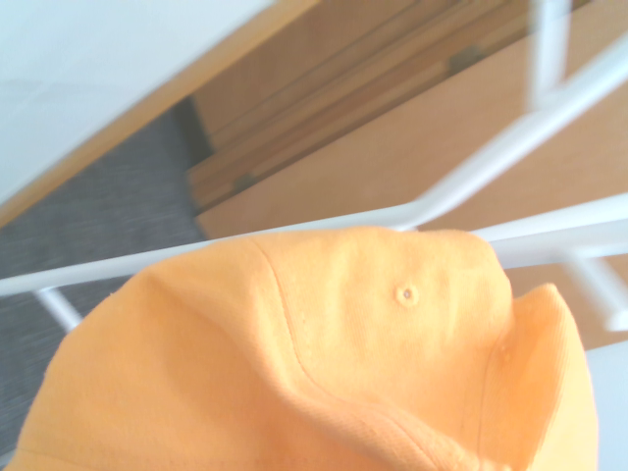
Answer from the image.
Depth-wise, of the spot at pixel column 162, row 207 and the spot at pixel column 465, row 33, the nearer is the spot at pixel column 465, row 33.
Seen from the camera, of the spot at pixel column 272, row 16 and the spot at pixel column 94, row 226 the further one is the spot at pixel column 94, row 226.
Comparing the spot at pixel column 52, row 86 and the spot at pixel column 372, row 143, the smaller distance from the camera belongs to the spot at pixel column 52, row 86.
